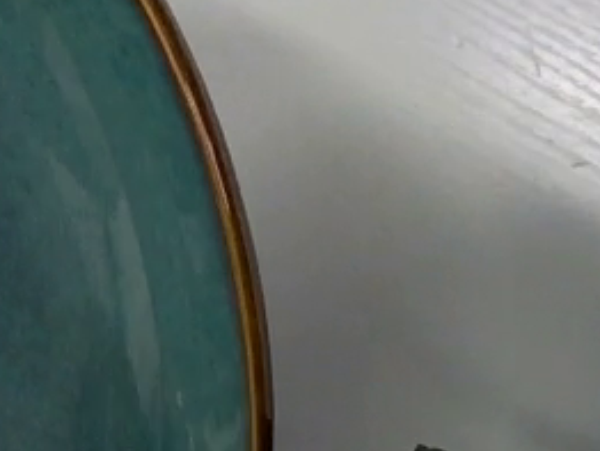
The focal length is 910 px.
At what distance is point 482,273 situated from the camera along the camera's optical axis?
0.801 feet

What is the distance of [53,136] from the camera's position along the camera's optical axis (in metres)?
0.155

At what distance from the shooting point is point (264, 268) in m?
0.291

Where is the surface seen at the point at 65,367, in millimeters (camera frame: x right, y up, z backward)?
(-44, -26, -164)

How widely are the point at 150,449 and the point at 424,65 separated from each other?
15.5 centimetres

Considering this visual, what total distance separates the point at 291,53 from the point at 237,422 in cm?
18.6

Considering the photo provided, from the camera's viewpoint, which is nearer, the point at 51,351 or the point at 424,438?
the point at 51,351

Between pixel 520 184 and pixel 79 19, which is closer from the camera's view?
pixel 79 19

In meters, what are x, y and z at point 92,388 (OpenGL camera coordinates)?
(-0.037, -0.029, -0.159)

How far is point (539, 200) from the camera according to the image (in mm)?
238

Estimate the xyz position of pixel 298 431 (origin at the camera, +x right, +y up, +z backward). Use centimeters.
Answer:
(0.0, -6.3, -27.2)

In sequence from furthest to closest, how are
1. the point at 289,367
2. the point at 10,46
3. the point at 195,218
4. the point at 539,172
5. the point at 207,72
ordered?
the point at 207,72
the point at 289,367
the point at 539,172
the point at 10,46
the point at 195,218

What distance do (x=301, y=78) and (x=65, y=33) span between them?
0.153 metres

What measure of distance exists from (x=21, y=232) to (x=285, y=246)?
12.8cm

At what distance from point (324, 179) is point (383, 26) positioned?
0.047m

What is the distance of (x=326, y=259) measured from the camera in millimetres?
275

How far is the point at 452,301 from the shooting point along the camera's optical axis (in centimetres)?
24.8

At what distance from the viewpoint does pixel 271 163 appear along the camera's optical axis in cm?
29.5

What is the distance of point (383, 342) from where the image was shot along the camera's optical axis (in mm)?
259

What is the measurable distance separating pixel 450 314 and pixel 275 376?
62 mm

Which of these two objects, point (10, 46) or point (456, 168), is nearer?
point (10, 46)

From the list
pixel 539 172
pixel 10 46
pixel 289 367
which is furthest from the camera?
pixel 289 367

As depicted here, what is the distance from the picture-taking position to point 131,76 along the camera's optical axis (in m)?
0.136
